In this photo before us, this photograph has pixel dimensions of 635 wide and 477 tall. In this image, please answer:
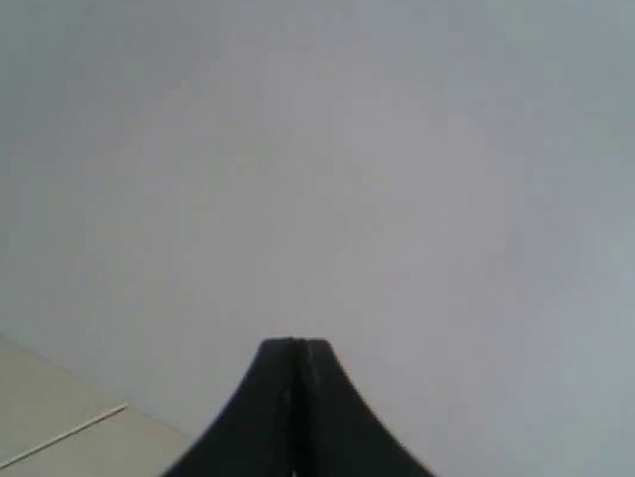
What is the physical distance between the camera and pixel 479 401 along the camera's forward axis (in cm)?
65.9

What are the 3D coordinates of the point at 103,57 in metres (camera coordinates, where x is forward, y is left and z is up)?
(0.678, 0.252, 0.212)

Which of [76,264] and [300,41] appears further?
[76,264]

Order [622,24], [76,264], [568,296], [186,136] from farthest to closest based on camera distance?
[76,264] > [186,136] > [568,296] > [622,24]

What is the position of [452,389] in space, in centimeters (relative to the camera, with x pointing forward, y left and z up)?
(66.3, -14.8, -16.6)

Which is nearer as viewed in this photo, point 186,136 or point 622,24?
point 622,24

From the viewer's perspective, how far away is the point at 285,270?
67.7 centimetres

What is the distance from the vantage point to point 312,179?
2.148 ft

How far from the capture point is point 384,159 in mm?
637

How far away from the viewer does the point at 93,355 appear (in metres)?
0.734

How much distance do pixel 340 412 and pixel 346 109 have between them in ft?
1.884

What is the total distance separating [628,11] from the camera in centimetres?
57.4

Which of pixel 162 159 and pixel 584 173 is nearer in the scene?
pixel 584 173

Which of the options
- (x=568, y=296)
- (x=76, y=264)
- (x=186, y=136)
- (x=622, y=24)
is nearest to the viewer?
(x=622, y=24)

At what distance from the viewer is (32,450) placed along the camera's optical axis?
1.908 ft

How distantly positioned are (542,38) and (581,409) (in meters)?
0.384

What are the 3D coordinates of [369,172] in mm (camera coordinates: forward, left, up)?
(643, -57, 73)

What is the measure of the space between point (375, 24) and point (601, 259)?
33.6 centimetres

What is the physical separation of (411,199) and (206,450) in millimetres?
579

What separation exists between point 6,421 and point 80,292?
0.565 feet

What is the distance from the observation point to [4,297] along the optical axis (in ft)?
2.448

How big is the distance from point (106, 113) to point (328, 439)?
0.680 metres

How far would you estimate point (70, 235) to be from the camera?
717mm
